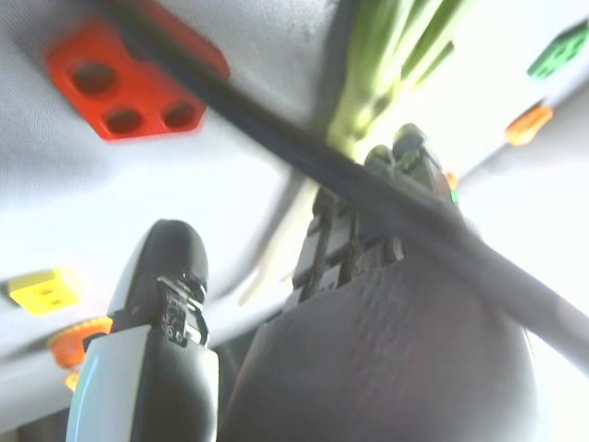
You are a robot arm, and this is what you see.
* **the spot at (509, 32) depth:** 6.6 in
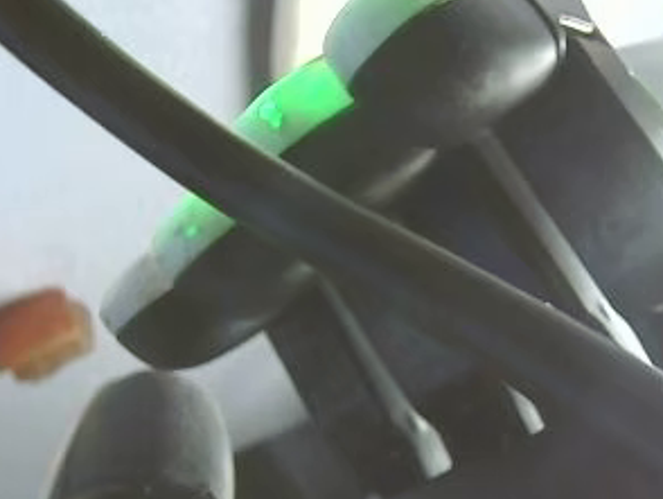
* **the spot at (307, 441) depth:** 36.3 in
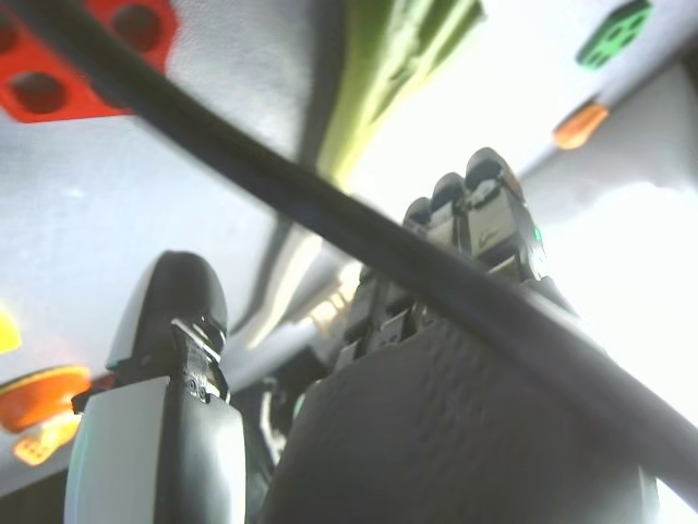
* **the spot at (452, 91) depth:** 7.7 in
